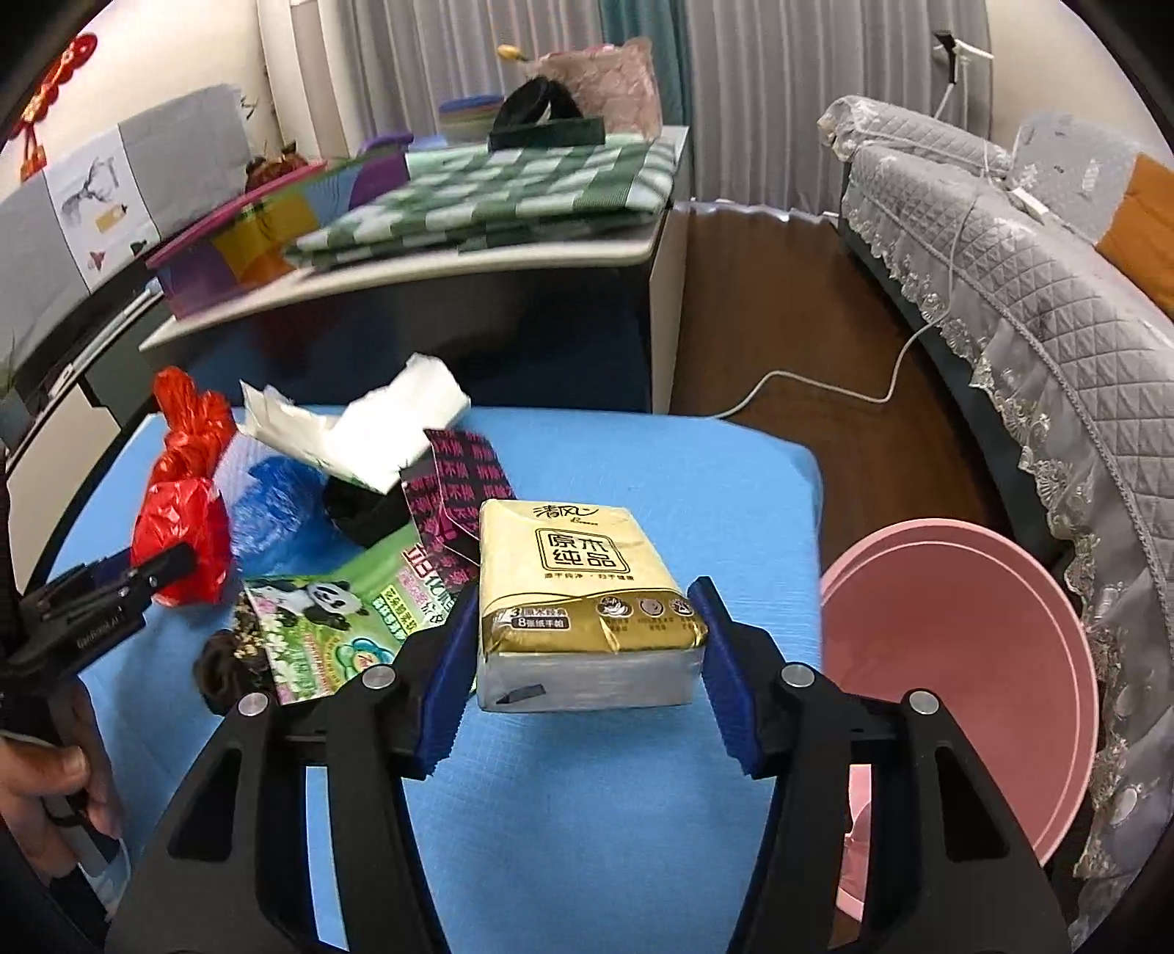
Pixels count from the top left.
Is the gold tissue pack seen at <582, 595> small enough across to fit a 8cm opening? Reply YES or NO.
YES
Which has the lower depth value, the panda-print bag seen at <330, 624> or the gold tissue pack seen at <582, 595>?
The gold tissue pack
